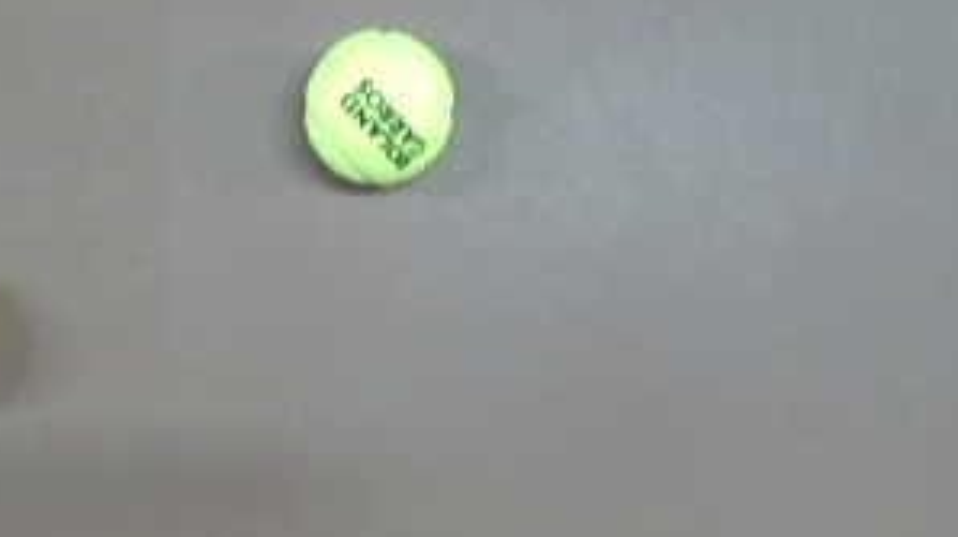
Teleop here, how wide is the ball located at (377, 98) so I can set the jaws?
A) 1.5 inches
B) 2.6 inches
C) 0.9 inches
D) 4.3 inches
B

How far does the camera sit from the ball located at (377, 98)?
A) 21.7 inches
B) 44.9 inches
A

